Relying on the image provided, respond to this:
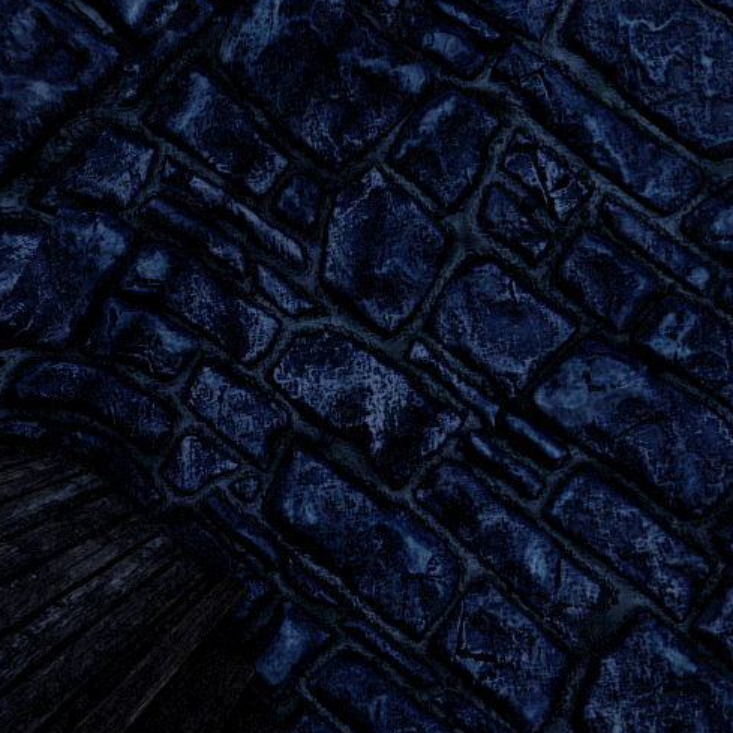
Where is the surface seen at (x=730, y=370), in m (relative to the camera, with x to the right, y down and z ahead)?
(2.01, 0.02, 2.50)

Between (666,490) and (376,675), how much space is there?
2010mm

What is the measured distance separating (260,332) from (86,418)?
1.23 metres

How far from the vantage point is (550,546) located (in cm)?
274

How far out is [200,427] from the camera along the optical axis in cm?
312

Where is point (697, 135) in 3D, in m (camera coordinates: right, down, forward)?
(1.84, -1.28, 2.46)

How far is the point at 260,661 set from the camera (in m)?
3.13

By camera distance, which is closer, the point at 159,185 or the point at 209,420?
the point at 159,185

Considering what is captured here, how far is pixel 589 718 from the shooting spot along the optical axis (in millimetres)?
2757

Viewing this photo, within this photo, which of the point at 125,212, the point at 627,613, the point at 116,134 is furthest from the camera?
the point at 627,613

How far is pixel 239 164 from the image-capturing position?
2.80 meters

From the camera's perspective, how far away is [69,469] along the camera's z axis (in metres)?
2.94

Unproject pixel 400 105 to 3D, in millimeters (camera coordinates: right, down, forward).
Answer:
(213, -1561, 2766)

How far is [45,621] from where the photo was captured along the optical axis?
2164 mm

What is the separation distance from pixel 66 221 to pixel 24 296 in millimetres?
422

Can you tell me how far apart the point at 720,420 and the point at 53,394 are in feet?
12.5

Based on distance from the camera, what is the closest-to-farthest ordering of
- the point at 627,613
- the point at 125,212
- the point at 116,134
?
the point at 116,134
the point at 125,212
the point at 627,613

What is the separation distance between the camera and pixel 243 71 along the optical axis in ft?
8.07

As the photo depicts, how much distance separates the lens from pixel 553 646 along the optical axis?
9.10ft

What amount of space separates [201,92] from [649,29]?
2454 mm

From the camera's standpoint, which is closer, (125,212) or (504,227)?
(125,212)

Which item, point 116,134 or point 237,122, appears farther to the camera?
point 237,122

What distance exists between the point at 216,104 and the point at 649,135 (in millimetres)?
2359
